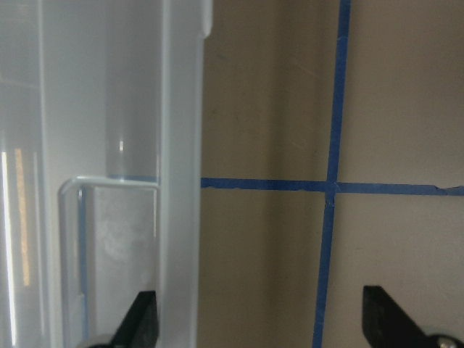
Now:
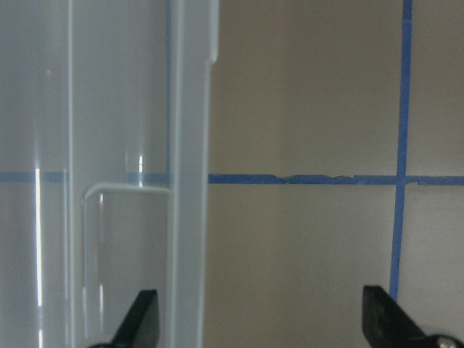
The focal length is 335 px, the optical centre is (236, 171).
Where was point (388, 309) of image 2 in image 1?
on the gripper
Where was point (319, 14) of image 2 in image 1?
out of view
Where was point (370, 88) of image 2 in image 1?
out of view
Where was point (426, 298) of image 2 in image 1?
out of view
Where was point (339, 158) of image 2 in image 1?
out of view
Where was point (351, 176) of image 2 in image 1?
out of view
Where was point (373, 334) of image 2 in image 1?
on the gripper
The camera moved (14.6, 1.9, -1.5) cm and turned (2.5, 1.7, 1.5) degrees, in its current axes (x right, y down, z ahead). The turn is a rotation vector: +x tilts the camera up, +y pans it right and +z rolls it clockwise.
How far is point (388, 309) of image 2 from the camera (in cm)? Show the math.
Match in image 1: it moves with the camera, so can't triangulate
Depth ≈ 12.4 cm
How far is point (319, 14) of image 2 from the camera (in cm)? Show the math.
Match in image 1: out of view, so can't triangulate
Depth ≈ 33.3 cm
